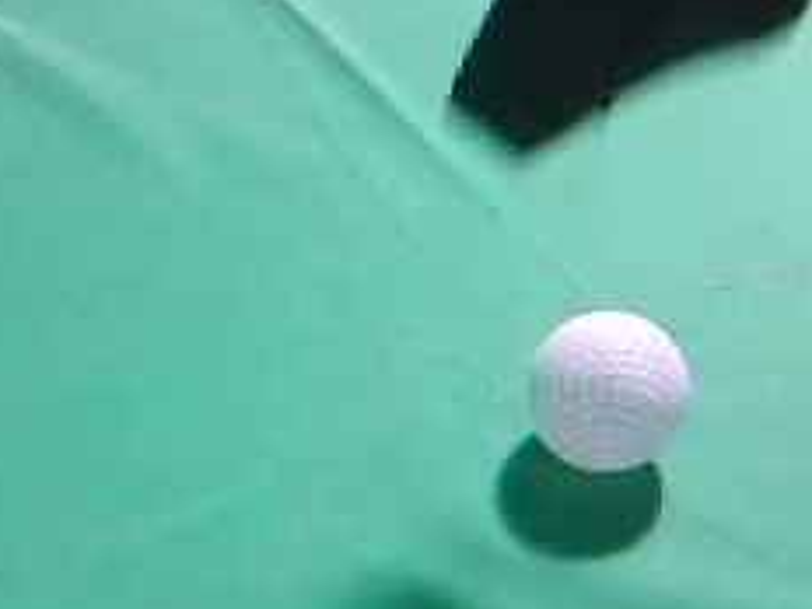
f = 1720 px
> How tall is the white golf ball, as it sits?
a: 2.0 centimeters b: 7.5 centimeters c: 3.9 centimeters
c: 3.9 centimeters
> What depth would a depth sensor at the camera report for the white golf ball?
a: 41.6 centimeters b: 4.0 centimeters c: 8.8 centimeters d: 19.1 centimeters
a: 41.6 centimeters
